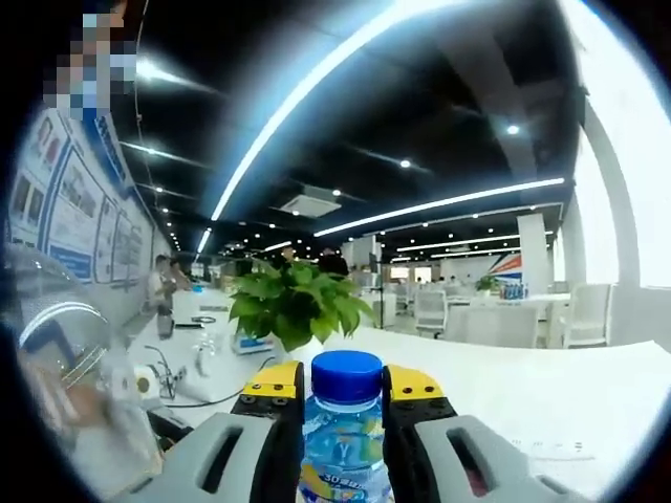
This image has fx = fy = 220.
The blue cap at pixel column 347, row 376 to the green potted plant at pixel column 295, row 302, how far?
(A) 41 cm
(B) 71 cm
A

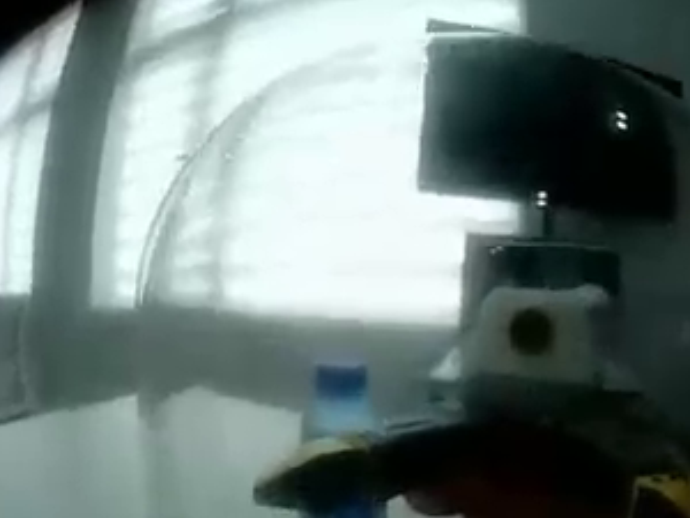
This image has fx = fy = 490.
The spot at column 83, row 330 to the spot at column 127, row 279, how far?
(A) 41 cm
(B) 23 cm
A

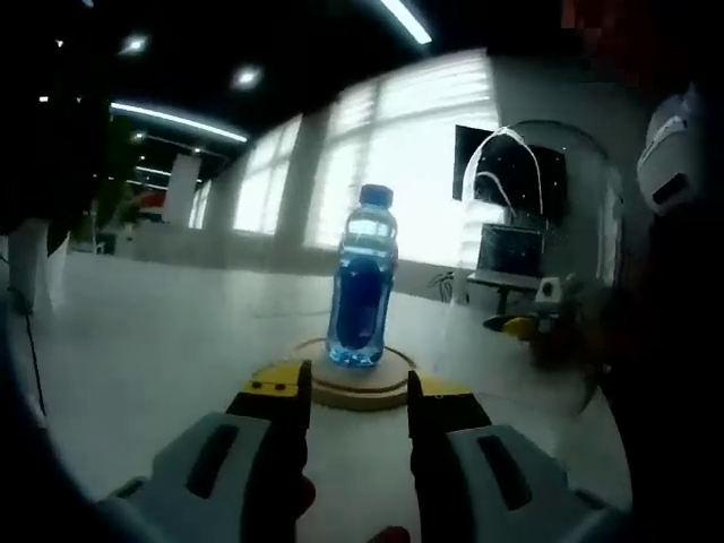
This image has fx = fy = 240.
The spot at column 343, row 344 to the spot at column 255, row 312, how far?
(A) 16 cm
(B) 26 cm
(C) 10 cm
B

